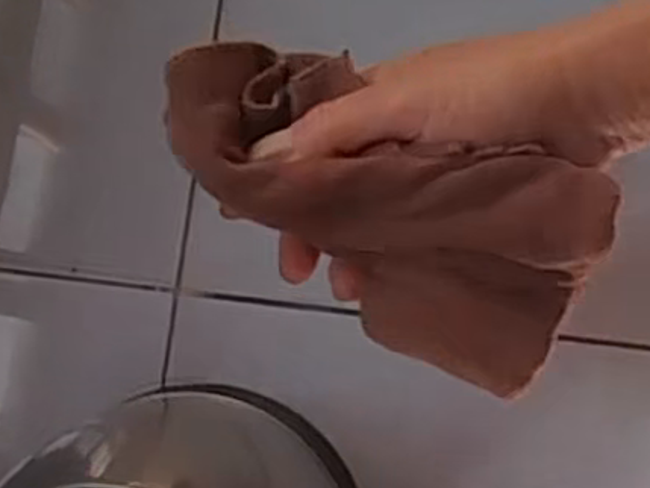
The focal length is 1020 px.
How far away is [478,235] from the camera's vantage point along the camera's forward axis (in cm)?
33.7

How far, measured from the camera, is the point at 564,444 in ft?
1.658

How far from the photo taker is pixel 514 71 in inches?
13.16

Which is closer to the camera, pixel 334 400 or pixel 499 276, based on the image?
pixel 499 276

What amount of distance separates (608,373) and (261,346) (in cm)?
17.5

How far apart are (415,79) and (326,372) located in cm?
21.3

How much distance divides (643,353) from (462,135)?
0.218 meters

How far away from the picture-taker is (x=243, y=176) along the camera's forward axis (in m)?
0.345

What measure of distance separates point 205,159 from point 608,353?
25.6 centimetres

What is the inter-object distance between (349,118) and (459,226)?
0.053 m

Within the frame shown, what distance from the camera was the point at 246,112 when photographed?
0.359 m

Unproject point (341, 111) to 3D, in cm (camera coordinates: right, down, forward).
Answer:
(0.6, -4.6, 34.9)

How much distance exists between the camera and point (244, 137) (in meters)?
0.357

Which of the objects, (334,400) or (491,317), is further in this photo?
(334,400)

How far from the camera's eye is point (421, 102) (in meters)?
0.339

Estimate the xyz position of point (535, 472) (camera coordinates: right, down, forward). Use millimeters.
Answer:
(105, 113, 505)

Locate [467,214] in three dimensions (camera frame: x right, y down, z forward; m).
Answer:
(0.047, -0.010, 0.337)

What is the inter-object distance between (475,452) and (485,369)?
0.517 ft

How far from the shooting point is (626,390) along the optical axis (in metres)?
0.505

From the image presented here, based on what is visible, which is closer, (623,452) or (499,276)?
(499,276)

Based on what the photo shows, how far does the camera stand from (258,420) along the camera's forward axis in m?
0.453
